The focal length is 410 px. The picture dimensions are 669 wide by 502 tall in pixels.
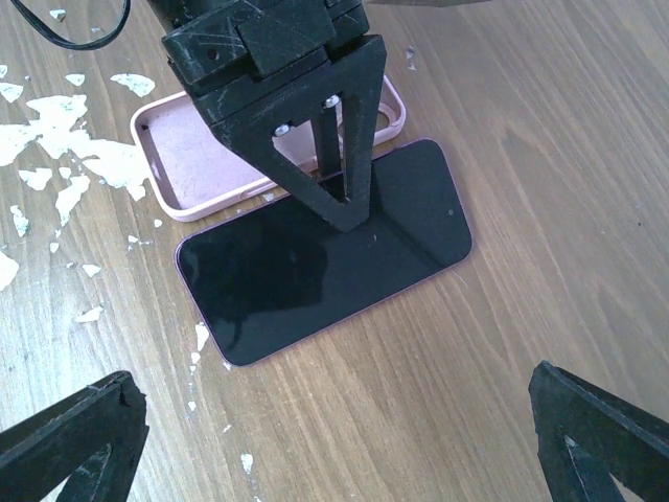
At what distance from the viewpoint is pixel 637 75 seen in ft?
0.903

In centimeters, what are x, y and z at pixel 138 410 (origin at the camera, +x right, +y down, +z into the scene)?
(-4.5, 3.6, 9.2)

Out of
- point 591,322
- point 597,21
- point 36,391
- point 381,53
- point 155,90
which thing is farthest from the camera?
point 597,21

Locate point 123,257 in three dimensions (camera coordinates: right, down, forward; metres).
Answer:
(-0.115, 0.003, 0.221)

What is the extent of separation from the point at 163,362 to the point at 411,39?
0.823ft

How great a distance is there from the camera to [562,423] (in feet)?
0.266

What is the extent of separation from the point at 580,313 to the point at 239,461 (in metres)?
0.198

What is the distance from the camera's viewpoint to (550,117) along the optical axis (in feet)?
0.859

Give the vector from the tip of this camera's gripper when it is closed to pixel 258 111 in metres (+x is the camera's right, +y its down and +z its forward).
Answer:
(-0.026, -0.079, 0.038)

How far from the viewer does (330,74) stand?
0.138 meters

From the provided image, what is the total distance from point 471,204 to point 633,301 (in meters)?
0.107

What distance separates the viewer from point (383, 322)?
220 millimetres

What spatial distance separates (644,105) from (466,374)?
219mm

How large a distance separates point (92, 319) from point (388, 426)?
162mm

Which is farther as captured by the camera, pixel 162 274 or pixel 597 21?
pixel 597 21

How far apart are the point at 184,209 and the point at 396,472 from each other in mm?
177

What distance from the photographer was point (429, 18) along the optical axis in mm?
278

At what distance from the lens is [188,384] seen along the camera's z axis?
0.674 ft

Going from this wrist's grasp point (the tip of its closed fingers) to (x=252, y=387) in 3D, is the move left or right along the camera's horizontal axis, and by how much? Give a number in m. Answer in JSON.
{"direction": "left", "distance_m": 0.043}

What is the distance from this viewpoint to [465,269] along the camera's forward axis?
0.231 metres

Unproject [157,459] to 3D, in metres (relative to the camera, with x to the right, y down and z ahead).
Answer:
(-0.086, 0.100, 0.195)

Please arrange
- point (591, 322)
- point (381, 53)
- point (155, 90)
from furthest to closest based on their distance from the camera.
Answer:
point (155, 90) > point (591, 322) > point (381, 53)

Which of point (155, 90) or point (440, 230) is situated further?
point (155, 90)

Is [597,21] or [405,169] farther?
[597,21]

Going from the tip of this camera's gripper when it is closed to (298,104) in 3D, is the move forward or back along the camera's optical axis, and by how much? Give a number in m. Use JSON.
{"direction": "forward", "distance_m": 0.043}

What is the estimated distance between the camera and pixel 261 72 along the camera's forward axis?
0.126 m

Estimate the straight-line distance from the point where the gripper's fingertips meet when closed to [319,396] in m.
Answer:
0.119
